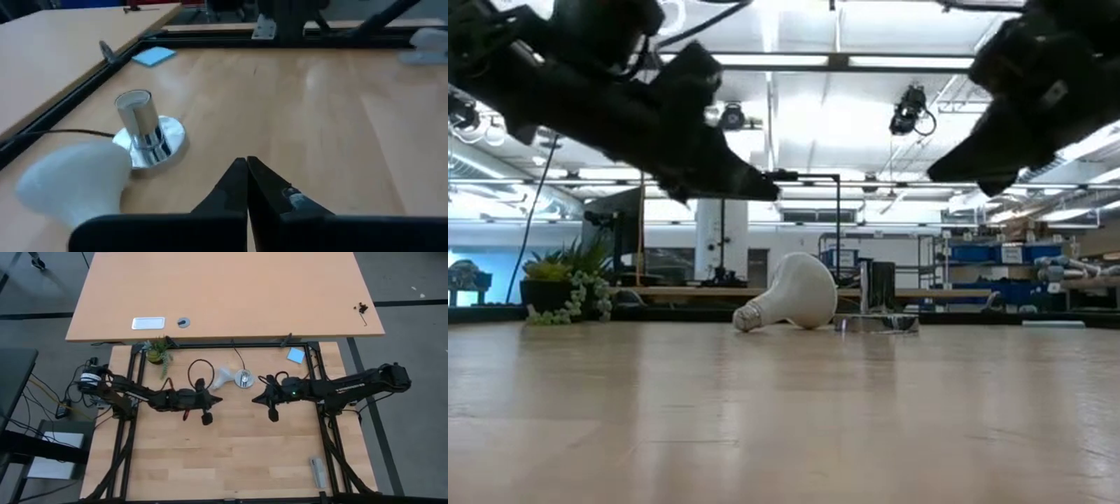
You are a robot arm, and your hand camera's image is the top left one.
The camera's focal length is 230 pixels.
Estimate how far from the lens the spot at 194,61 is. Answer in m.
approx. 0.473 m
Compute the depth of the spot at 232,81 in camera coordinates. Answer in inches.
approx. 15.8 in
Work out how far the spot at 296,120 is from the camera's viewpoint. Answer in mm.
approx. 308 mm
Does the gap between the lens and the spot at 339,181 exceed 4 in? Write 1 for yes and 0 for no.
1
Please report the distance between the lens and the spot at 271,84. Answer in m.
approx. 0.382 m
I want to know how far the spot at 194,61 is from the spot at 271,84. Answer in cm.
approx. 18.0 cm
